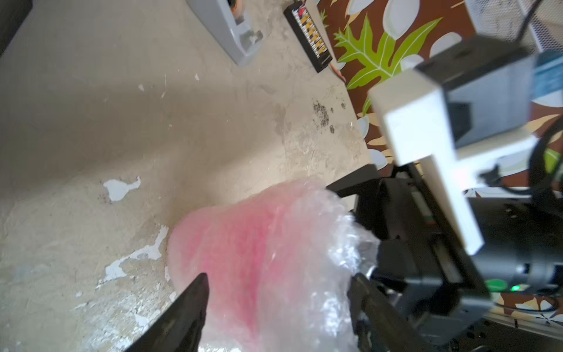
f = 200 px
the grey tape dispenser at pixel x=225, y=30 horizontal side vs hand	left
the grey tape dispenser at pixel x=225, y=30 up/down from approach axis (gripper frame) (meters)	0.133 up
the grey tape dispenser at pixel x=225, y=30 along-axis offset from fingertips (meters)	0.285
